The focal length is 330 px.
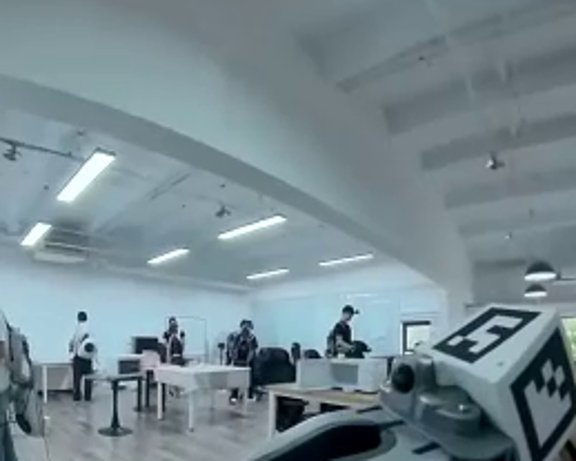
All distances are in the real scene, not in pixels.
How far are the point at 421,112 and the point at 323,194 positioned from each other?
203.6 centimetres

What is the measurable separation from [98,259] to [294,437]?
190.17 inches

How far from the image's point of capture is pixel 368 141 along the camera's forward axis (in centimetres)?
355.0

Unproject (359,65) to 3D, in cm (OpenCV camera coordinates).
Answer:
(63.6, -137.5, 297.4)

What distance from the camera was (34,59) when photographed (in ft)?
3.534

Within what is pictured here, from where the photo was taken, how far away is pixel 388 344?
5.192m

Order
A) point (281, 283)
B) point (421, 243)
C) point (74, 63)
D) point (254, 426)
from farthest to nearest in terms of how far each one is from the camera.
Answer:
point (281, 283) → point (421, 243) → point (254, 426) → point (74, 63)

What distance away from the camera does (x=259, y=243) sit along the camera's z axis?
5.015 m

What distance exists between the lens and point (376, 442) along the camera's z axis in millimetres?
177

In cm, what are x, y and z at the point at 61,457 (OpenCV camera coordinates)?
(-195.1, 201.0, 206.1)

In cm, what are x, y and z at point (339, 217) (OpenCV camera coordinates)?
(40.5, -10.8, 285.4)

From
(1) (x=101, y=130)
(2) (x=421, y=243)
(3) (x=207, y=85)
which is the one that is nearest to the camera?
(1) (x=101, y=130)

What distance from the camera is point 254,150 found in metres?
2.032

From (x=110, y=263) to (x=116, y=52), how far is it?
3.670 meters

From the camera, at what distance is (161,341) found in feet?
13.698

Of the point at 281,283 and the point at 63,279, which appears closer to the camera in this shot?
the point at 63,279

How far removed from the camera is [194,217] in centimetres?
465.7

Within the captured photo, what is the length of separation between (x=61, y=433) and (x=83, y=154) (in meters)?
3.156

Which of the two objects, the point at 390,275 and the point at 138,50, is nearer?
the point at 138,50

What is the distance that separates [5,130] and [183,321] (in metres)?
3.378

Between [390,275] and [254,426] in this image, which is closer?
[254,426]

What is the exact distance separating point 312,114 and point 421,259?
2.558 meters

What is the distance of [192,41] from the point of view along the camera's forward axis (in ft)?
6.027
